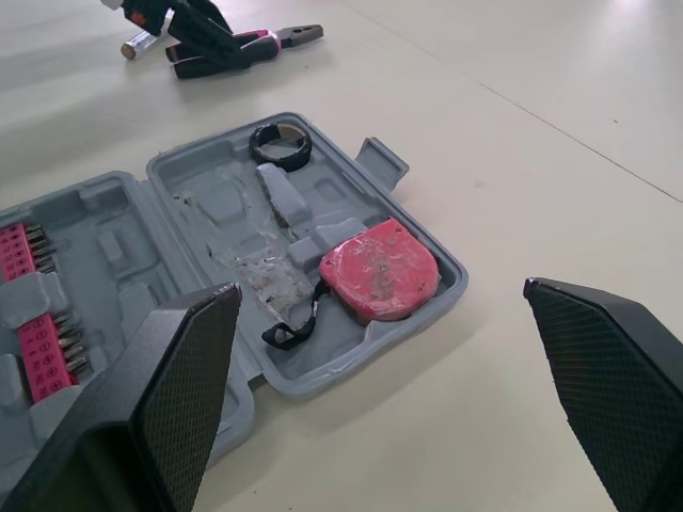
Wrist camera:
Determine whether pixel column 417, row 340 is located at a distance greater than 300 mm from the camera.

no

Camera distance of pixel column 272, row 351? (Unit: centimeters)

20.8

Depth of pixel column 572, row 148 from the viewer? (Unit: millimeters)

338

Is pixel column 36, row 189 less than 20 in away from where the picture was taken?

yes

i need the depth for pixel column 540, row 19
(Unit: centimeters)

49.3

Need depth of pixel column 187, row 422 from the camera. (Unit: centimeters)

7.1

